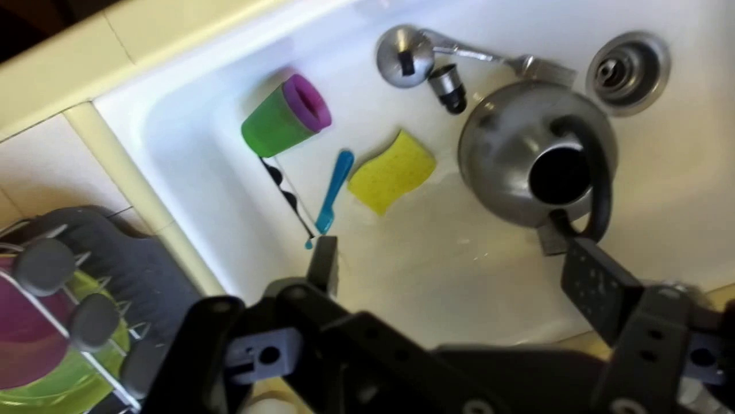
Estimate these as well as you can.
Estimate the green cup at x=269, y=123's real width, not how big it looks in the image. Use millimeters. No need to be exact. Leave out the unit. -> 65
How wide does the yellow sponge at x=393, y=172 measure? Use millimeters. No need to be exact. Leave out the unit. -> 69
Which is farther away in this picture, the yellow sponge at x=393, y=172 or the dish rack at x=167, y=272? -> yellow sponge
Please tell me how long the yellow sponge at x=393, y=172 is. Use millimeters. No need to be exact. Leave out the unit. -> 118
I want to know how far the drain at x=629, y=71 is from the camera. Use millimeters. No need to be exact. Leave out the unit. -> 569
